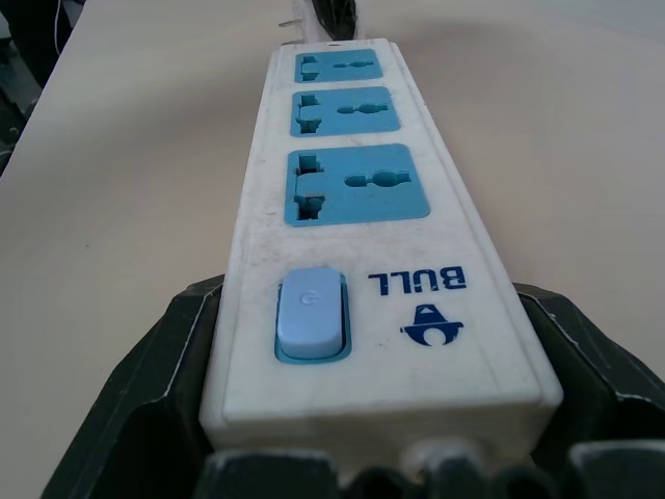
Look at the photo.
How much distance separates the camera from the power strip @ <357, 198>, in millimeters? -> 94 mm
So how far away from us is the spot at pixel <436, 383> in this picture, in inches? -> 2.4 in
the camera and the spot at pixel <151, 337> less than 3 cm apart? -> nope
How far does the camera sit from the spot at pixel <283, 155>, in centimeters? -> 11.0 cm
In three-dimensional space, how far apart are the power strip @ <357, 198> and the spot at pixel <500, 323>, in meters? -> 0.042 m
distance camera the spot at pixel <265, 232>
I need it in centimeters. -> 8.7 cm
